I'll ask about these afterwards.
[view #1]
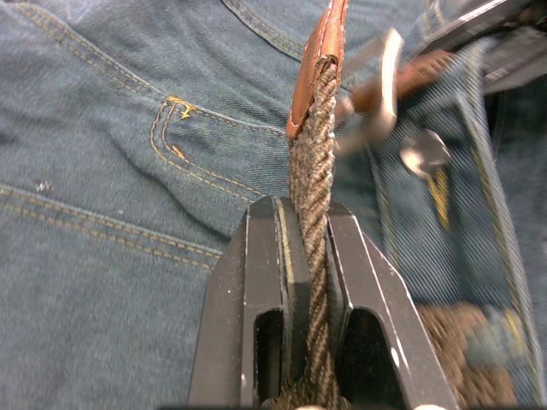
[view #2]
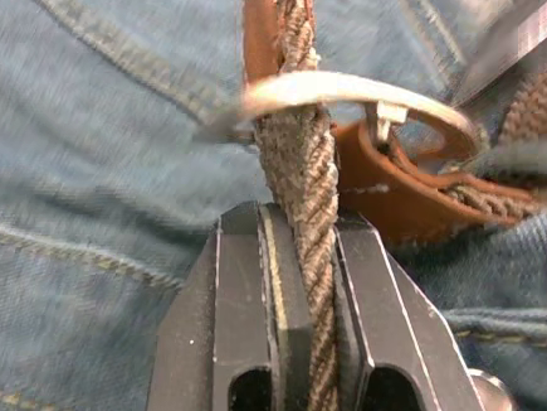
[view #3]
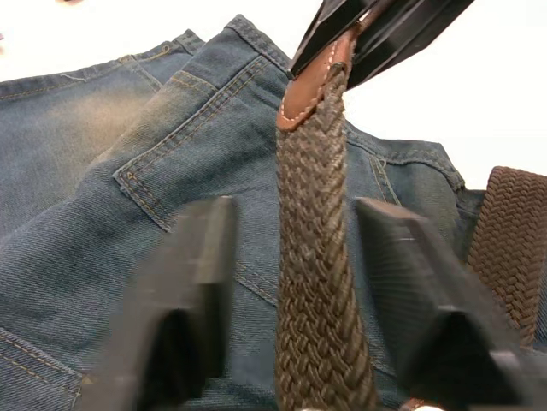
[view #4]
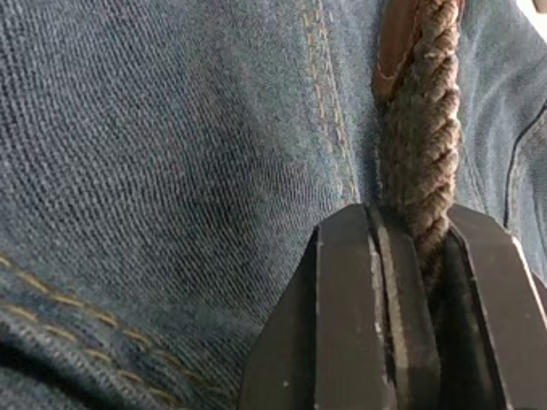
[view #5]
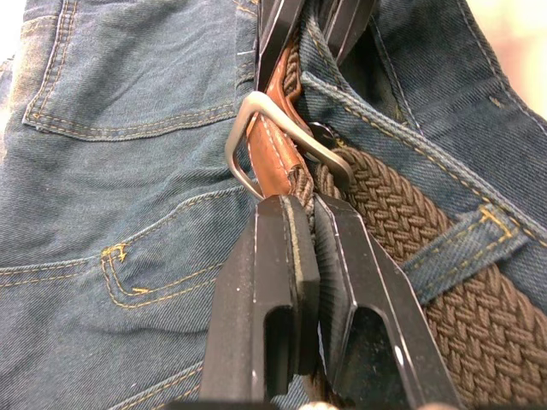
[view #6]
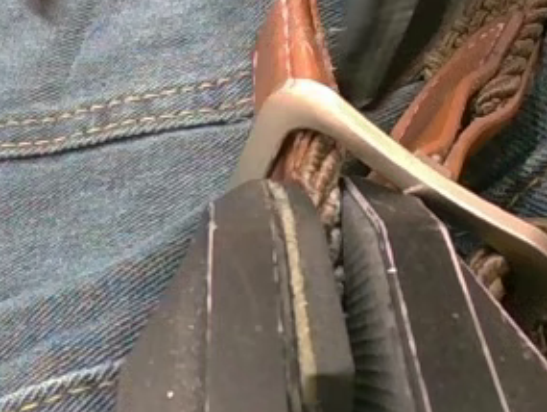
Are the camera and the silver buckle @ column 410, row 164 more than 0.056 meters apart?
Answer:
yep
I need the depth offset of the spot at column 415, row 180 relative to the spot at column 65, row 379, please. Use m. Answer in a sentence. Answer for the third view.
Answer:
Measured from the camera, the spot at column 415, row 180 sits behind the spot at column 65, row 379 by 0.088 meters.
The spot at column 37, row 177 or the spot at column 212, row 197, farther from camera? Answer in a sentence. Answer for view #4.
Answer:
As for the spot at column 37, row 177 and the spot at column 212, row 197, the farther away is the spot at column 212, row 197.
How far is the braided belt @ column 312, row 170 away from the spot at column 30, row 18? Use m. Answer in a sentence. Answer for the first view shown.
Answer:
Between the braided belt @ column 312, row 170 and the spot at column 30, row 18, the distance is 0.211 meters.
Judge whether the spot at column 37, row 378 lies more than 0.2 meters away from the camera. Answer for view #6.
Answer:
nope
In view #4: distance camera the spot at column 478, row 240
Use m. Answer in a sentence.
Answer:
The spot at column 478, row 240 is at a depth of 0.072 meters.
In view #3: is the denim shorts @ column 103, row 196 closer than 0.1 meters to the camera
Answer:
nope
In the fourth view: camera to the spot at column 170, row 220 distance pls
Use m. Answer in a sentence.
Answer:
Along the camera's viewing axis, the spot at column 170, row 220 is 0.099 meters out.
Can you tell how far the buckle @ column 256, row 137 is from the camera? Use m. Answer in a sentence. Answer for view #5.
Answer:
Along the camera's viewing axis, the buckle @ column 256, row 137 is 0.106 meters out.
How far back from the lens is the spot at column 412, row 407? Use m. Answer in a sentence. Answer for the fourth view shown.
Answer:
The spot at column 412, row 407 lies at roughly 0.061 meters from the camera.
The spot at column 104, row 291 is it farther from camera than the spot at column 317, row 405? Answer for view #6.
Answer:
yep
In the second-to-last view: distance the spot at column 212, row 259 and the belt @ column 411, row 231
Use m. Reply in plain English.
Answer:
Straight-line distance, the spot at column 212, row 259 to the belt @ column 411, row 231: 0.094 meters.
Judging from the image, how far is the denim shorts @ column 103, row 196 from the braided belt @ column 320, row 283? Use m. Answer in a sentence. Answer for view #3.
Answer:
A straight line from the denim shorts @ column 103, row 196 to the braided belt @ column 320, row 283 would be 0.163 meters long.
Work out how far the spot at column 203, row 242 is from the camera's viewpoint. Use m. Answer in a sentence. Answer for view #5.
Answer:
Relative to the camera, the spot at column 203, row 242 sits at a depth of 0.161 meters.
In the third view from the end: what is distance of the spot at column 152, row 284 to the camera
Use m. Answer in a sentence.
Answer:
The z-distance from the camera to the spot at column 152, row 284 is 0.092 meters.
